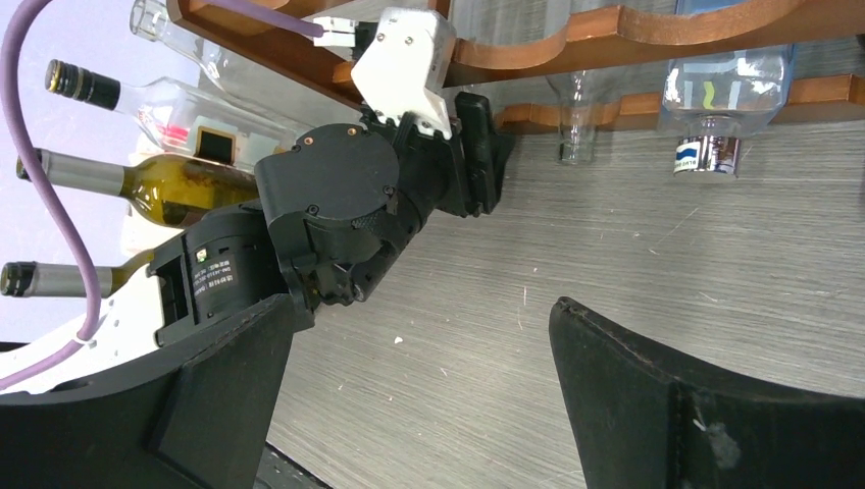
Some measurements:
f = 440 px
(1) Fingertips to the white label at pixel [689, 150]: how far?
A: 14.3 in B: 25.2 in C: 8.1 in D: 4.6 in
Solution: C
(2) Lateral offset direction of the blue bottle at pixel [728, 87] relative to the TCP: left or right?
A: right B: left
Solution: A
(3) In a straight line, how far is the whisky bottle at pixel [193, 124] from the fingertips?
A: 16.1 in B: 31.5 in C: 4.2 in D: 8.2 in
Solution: A
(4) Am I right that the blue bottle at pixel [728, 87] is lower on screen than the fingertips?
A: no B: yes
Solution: A
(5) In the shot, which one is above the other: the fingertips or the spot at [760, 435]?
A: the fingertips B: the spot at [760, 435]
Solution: A
